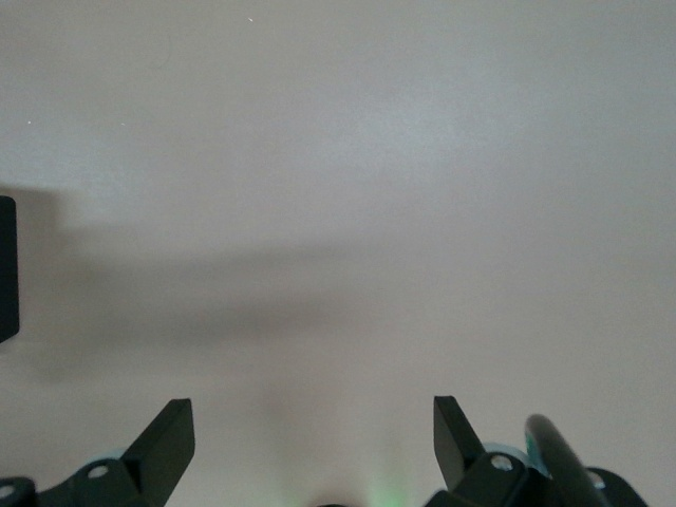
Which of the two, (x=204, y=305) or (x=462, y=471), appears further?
(x=204, y=305)

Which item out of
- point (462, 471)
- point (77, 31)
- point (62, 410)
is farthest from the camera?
point (62, 410)

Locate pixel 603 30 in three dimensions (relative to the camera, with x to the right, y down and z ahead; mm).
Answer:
(365, -313, 563)

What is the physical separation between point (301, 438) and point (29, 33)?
0.736 m

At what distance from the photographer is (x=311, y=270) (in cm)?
63.0

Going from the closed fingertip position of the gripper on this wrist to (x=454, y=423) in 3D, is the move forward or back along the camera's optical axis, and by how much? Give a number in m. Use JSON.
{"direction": "back", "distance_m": 0.036}

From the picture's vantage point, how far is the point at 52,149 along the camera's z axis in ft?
1.990

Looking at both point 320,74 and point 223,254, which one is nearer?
point 320,74

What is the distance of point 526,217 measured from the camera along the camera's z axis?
23.97 inches

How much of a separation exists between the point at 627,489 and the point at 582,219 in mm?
606

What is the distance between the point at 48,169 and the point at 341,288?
0.480m

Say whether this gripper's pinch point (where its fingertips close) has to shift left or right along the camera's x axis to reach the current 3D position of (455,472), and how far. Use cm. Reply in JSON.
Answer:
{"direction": "right", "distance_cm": 4.7}

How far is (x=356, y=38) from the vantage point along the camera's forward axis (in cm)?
57.2

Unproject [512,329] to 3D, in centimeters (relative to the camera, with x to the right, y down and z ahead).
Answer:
(27.0, 11.6, 63.9)

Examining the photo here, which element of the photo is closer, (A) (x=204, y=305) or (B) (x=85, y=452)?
(A) (x=204, y=305)

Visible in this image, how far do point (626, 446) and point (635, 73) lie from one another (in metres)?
0.582

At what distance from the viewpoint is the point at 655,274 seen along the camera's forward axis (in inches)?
24.35

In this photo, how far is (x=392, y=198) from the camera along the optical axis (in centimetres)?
60.9

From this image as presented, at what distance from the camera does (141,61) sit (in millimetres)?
583

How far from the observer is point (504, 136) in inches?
23.23

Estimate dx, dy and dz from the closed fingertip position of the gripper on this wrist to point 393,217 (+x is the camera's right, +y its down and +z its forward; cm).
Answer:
(9.0, -11.7, 45.0)

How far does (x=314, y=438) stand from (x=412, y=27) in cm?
65.0

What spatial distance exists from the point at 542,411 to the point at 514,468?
0.651m

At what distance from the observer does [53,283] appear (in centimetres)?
64.2

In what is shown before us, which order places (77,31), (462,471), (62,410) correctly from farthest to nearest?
1. (62,410)
2. (77,31)
3. (462,471)

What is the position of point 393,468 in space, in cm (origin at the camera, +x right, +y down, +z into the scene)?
(8.9, 36.0, 68.5)

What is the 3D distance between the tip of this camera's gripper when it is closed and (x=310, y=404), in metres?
0.538
